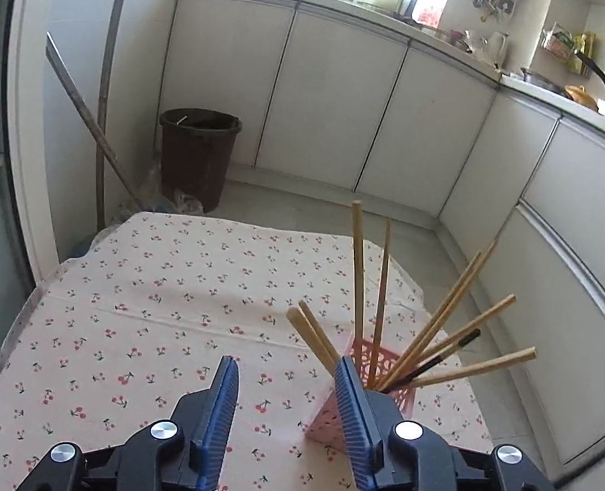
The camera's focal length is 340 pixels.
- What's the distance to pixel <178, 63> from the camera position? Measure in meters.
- 1.023 m
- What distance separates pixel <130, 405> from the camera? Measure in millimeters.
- 286 mm
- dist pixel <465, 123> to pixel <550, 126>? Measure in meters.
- 0.402 m
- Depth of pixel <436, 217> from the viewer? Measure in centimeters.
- 143.6 cm
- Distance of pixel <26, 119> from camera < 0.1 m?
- nope
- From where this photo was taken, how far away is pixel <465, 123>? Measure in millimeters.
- 1181 mm
